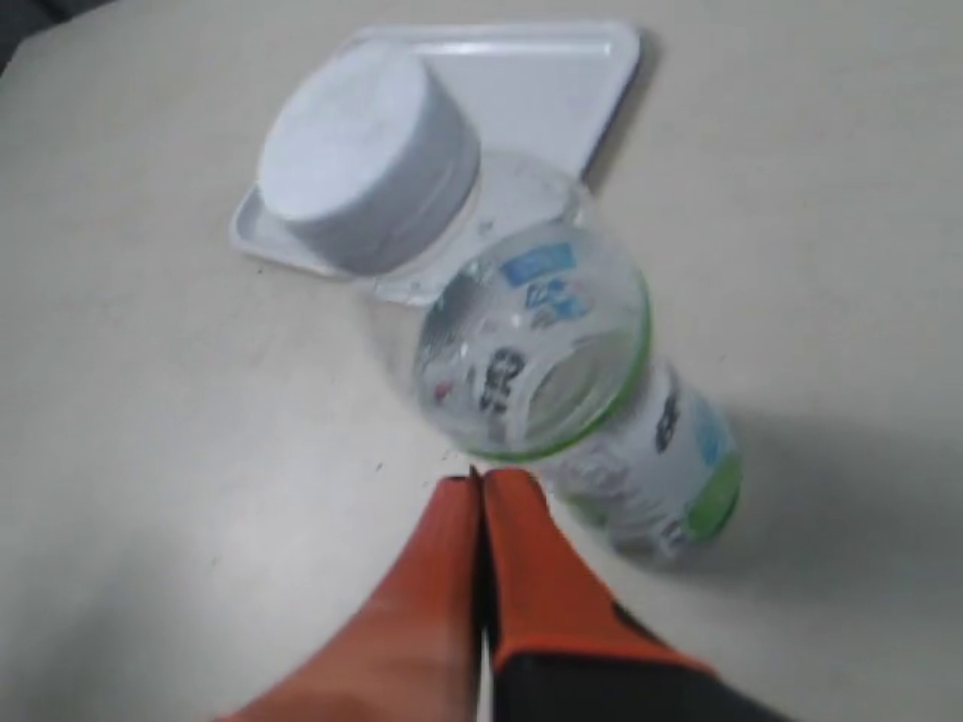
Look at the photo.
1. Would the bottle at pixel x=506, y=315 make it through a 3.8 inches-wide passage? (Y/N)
Y.
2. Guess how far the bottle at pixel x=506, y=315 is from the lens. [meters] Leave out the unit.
0.159
